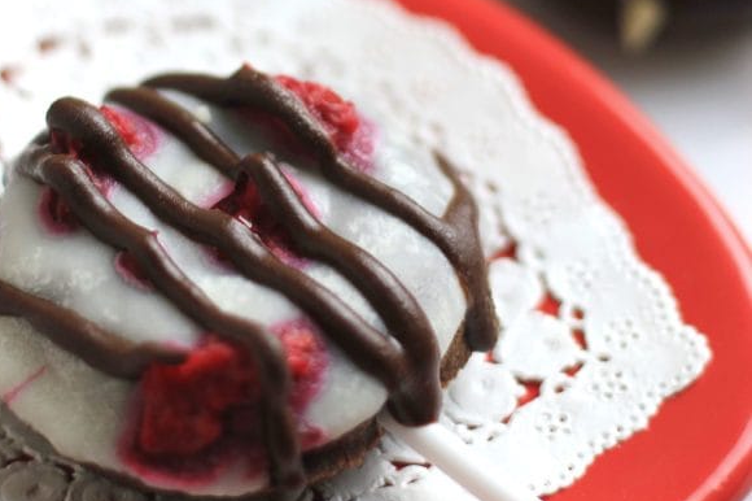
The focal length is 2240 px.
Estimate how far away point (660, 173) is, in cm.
30.7
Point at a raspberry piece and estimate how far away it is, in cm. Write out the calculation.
Position in the image: (218, 393)
Opposite edges: (135, 432), (323, 345)
Size in the image = sqrt((323 - 135)**2 + (432 - 345)**2) = 207 px
Actual size ~ 2.3 cm
Distance from the camera = focal length * actual size / size in the image = 2240 * 2.3 / 207 = 24.9 cm
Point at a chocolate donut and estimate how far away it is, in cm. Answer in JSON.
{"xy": [223, 282], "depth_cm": 26.2}
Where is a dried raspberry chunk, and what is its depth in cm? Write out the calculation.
Position in the image: (327, 109)
Opposite edges: (280, 74), (355, 138)
Size in the image = sqrt((355 - 280)**2 + (138 - 74)**2) = 99 px
Actual size ~ 1.2 cm
Distance from the camera = focal length * actual size / size in the image = 2240 * 1.2 / 99 = 27.2 cm
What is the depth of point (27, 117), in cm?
31.2
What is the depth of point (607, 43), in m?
0.367
